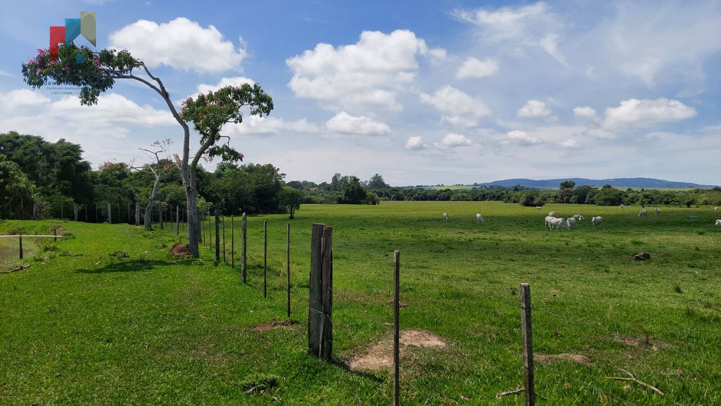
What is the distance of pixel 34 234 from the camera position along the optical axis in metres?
23.6

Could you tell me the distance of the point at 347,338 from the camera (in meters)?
7.46

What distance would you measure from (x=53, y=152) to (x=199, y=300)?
4061 centimetres

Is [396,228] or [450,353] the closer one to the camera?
[450,353]

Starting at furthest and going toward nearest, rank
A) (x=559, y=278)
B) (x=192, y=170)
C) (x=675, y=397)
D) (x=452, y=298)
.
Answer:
(x=192, y=170)
(x=559, y=278)
(x=452, y=298)
(x=675, y=397)

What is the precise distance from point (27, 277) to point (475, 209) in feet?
238

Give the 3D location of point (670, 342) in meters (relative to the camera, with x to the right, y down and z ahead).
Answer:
(6.23, 2.81, 7.61)

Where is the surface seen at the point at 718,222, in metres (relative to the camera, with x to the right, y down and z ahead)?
(34.79, 1.93, 36.75)

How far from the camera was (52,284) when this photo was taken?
464 inches

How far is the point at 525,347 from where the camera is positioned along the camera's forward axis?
3.68 m

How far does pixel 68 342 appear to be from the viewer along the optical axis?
23.5ft

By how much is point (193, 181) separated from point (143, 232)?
1238cm

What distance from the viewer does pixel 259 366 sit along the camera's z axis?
6305 millimetres

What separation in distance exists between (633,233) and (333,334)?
34.9m

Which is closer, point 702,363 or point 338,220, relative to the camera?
point 702,363

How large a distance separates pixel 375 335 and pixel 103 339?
5297mm

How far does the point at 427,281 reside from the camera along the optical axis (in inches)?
570

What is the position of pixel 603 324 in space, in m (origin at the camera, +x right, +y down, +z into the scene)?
(5.57, 2.79, 8.68)

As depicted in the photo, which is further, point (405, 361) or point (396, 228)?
point (396, 228)

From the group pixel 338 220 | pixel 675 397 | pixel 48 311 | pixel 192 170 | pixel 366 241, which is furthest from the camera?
pixel 338 220

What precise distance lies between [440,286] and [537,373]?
284 inches

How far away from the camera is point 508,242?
2805 centimetres

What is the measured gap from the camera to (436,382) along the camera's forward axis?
573 centimetres
